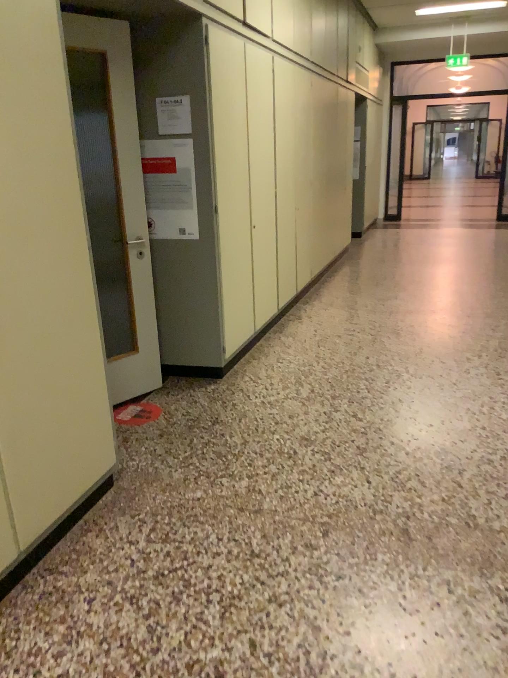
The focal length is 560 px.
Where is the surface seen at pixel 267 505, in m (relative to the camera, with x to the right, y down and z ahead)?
(0.06, 0.76, 2.45)

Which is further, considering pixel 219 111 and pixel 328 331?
pixel 328 331

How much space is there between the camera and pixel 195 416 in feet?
10.8

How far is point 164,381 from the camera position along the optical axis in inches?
149

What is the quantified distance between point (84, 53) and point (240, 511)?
2633mm

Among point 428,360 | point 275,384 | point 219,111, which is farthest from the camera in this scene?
point 428,360

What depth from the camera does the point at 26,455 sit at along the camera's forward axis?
6.41 ft

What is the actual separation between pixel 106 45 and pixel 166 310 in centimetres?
158

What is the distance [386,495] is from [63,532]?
1.38 meters

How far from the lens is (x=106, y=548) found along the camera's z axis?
2.20 metres

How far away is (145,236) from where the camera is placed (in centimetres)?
339

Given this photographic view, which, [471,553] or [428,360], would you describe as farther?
[428,360]

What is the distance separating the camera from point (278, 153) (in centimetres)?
457

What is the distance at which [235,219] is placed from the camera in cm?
373

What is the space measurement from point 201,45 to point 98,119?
0.79 metres

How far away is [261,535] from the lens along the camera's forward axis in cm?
227

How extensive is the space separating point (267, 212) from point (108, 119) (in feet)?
4.77

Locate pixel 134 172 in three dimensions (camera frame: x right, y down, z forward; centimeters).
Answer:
(-69, -93, 328)

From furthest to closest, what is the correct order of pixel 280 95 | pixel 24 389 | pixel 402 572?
pixel 280 95, pixel 402 572, pixel 24 389

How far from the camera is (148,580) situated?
2.04m

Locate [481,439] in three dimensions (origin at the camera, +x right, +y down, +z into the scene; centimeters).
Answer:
(120, 56, 293)

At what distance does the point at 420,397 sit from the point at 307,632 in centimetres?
195

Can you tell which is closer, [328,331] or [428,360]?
[428,360]
